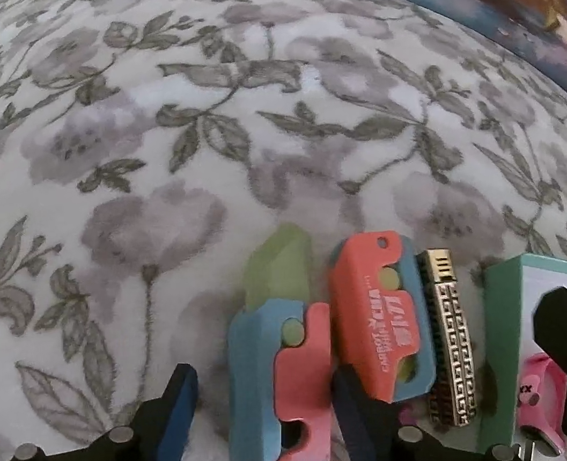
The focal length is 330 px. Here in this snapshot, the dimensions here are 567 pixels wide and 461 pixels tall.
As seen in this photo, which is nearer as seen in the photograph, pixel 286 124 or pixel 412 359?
pixel 412 359

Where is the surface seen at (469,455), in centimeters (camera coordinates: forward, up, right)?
(6.1, -5.6, 5.1)

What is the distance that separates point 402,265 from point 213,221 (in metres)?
0.086

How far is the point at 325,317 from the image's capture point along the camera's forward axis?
121mm

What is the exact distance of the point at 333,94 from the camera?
188mm

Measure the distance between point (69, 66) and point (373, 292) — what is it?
247 millimetres

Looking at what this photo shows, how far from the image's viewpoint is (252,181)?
15.9 cm

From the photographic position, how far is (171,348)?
12.6 centimetres

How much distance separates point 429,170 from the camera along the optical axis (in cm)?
17.7

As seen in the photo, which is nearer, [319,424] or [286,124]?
[319,424]

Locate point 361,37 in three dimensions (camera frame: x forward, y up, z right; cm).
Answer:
(22.0, 15.2, 6.1)

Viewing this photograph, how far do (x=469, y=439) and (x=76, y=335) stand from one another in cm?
20.1

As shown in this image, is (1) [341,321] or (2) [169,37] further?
(2) [169,37]

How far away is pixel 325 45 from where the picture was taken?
0.686 feet

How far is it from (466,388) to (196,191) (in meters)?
0.154

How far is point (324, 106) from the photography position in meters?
0.183

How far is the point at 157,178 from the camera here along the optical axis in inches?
6.07

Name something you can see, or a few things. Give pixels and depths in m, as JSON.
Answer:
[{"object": "floral bedspread", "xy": [102, 160], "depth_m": 0.155}, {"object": "gold-patterned harmonica", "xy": [450, 343], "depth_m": 0.122}]
